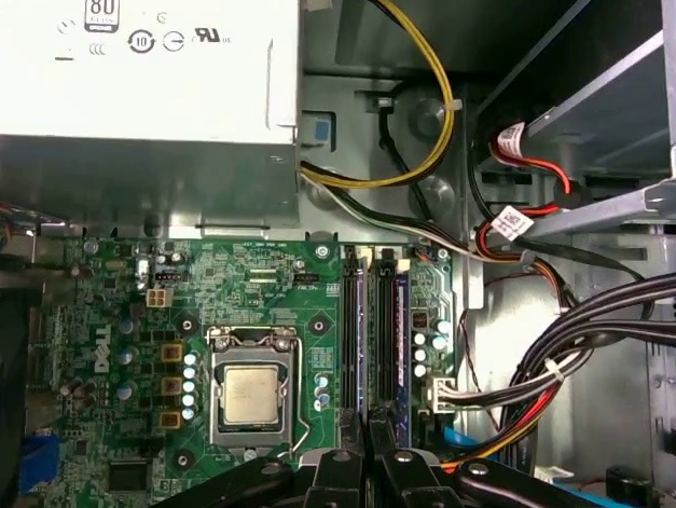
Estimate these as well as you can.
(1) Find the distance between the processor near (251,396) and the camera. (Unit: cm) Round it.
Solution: about 24 centimeters
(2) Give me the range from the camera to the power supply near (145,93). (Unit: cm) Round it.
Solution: about 11 centimeters
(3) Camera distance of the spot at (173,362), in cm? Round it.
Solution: about 24 centimeters
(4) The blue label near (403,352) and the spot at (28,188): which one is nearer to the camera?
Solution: the spot at (28,188)
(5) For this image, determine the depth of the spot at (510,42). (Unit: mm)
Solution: about 229 millimeters
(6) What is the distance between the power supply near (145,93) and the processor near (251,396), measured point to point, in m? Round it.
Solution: about 0.17 meters
